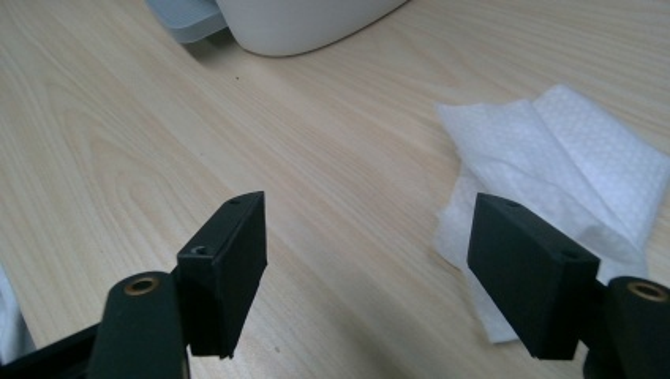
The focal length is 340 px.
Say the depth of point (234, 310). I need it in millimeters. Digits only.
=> 73
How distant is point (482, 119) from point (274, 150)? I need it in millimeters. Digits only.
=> 105
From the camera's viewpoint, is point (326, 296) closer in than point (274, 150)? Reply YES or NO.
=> YES
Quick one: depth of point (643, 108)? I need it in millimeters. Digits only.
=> 170
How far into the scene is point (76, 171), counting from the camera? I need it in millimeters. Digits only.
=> 199
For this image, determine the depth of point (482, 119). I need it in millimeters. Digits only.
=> 152
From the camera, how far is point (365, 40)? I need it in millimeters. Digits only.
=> 225
